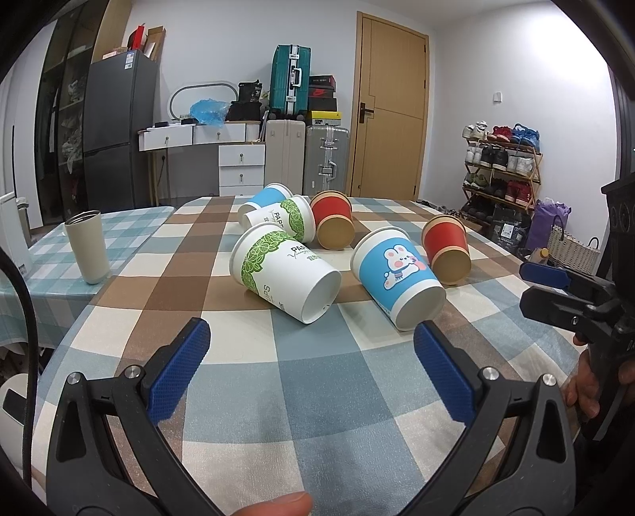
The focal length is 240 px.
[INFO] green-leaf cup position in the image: (283, 272)
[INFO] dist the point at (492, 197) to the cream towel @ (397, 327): Not found.
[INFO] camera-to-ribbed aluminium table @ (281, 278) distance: Not in the image.
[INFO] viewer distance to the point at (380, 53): 2.42 m.
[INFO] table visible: True.
